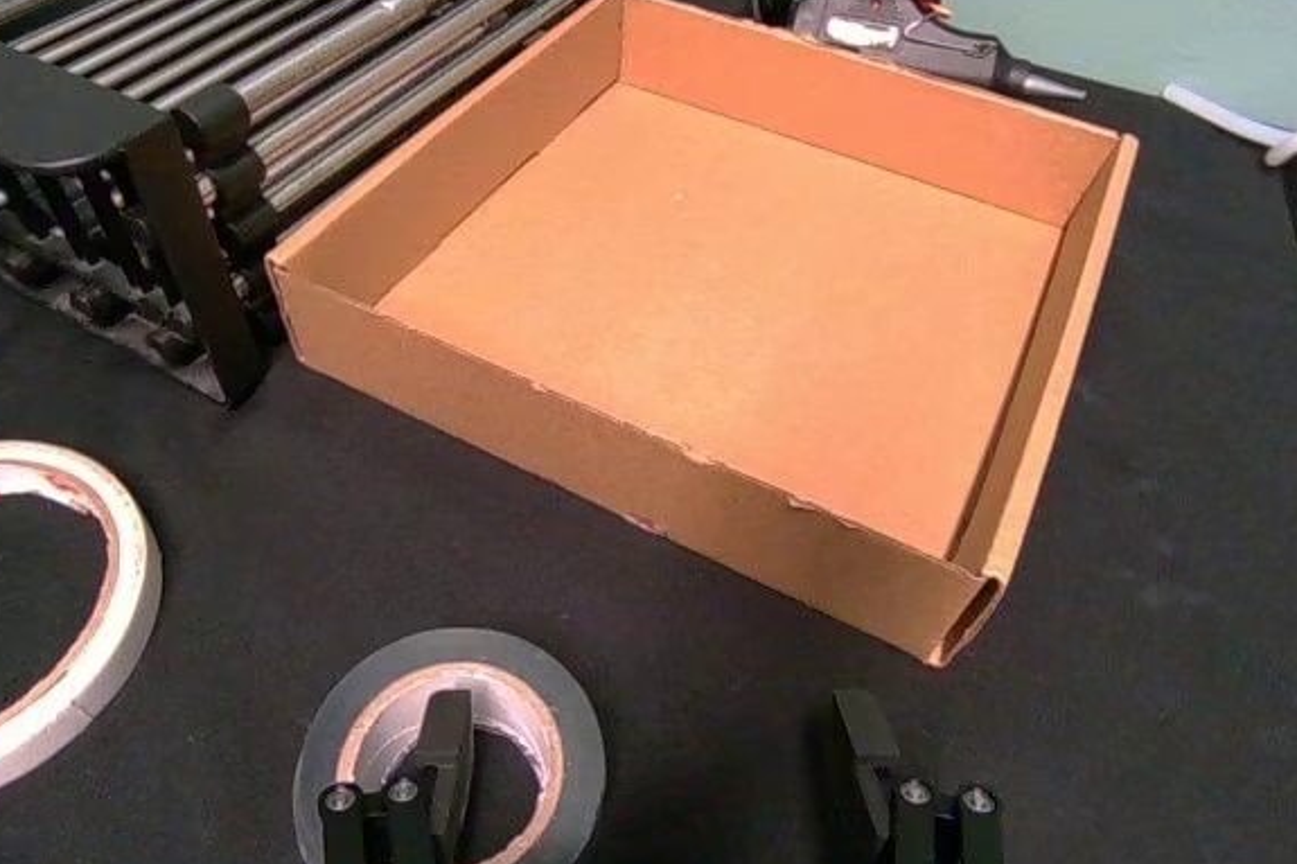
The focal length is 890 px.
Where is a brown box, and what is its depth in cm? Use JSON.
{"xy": [616, 463], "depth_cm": 22.0}
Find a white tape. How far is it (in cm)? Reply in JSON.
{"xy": [111, 576], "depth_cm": 20.5}
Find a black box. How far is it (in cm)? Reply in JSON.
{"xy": [168, 147], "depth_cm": 19.5}
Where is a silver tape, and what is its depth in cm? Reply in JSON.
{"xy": [380, 700], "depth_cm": 18.9}
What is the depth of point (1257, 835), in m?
0.191
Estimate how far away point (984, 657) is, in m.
0.216
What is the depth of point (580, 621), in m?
0.217
